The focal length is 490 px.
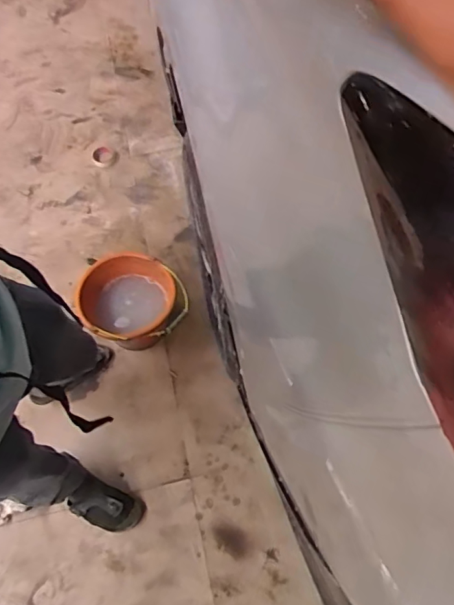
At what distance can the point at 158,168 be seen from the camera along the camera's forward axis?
6.408 ft

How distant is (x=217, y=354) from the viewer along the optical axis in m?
1.535

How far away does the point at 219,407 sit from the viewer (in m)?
1.469

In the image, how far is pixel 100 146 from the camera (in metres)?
1.996

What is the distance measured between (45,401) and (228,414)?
545 millimetres

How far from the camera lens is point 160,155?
2010 mm

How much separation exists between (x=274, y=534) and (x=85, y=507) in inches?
19.97

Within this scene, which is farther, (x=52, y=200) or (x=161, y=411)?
(x=52, y=200)

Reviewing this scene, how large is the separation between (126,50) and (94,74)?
0.699 ft

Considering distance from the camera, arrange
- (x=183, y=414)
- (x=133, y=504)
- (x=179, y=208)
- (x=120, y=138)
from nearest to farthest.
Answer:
(x=133, y=504) < (x=183, y=414) < (x=179, y=208) < (x=120, y=138)

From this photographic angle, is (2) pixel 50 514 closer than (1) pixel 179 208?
Yes

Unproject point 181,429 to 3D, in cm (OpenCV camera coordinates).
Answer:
(-13.7, 37.7, 146.3)

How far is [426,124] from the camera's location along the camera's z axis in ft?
0.895

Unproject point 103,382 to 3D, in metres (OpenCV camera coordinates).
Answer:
(-0.386, 0.250, 1.536)

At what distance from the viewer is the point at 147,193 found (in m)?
1.875

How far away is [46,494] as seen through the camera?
1.029 metres

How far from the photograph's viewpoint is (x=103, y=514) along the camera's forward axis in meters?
1.311

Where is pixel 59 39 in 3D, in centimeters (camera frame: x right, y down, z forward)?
(-83.3, -130.7, 243.5)

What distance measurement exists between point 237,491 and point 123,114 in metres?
1.627

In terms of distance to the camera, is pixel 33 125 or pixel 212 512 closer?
pixel 212 512

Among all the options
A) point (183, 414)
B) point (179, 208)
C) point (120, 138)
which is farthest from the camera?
point (120, 138)

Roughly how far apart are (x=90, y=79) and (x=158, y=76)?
330 mm

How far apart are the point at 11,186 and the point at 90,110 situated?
1.658 feet
